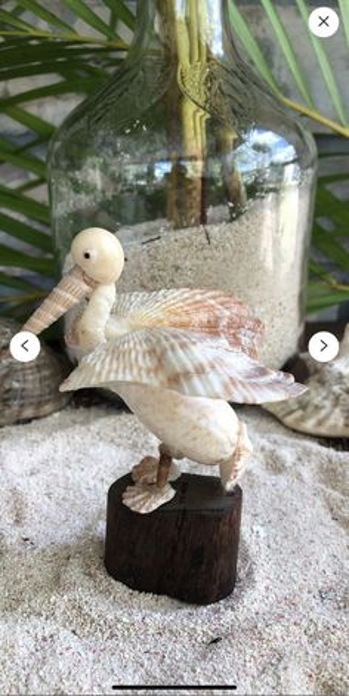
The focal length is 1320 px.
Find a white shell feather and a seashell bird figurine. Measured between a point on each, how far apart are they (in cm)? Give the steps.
White shell feather: pixel (182, 367), depth ≈ 51.3 cm
Seashell bird figurine: pixel (163, 364), depth ≈ 51.4 cm
Difference across the image ≈ 0.8 cm
Depth difference = 51.4 − 51.3 = 0.1 cm
Total distance = √(difference across the image² + depth difference²) = √(0.8² + 0.1²) = 0.8 cm
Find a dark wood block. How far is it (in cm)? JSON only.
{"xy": [176, 541], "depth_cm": 55.7}
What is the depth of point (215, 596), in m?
0.565
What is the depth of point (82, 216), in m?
0.746
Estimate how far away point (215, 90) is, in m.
0.714
